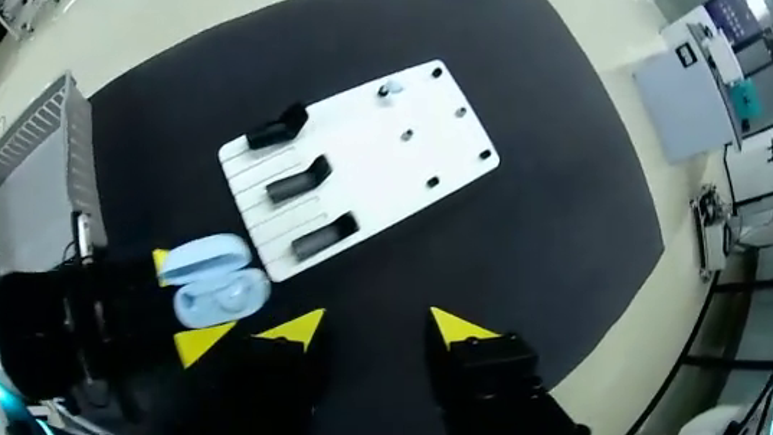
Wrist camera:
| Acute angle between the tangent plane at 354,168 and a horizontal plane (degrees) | 1 |
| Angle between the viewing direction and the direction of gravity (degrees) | 14 |
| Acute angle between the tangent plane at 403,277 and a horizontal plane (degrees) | 0 |
